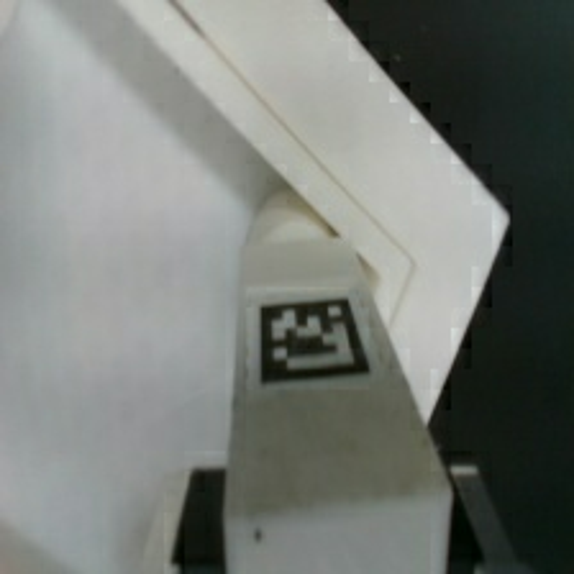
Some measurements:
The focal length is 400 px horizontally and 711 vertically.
For the surface at column 93, row 465 versus the surface at column 260, row 129, the deeper object is the surface at column 93, row 465.
